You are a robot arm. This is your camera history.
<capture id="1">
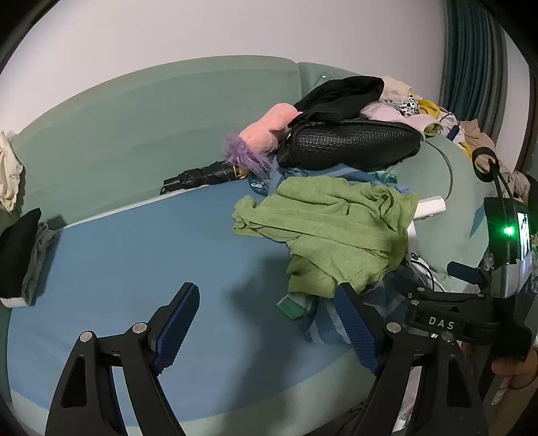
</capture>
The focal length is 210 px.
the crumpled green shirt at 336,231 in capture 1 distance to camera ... 314 mm
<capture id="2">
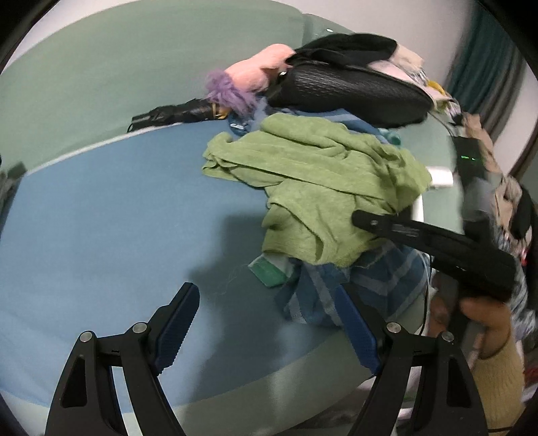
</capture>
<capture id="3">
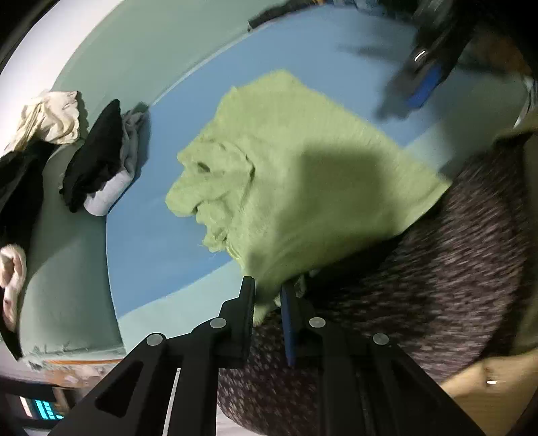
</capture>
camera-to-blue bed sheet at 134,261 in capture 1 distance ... 361 mm
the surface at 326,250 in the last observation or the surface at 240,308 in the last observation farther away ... The surface at 326,250 in the last observation
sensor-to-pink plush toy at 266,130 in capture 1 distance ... 507 mm
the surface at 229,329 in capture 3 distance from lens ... 75 mm
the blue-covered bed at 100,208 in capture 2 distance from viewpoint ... 258 mm
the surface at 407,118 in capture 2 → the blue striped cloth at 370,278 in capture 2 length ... 383 mm
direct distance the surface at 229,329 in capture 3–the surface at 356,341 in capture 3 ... 52 mm
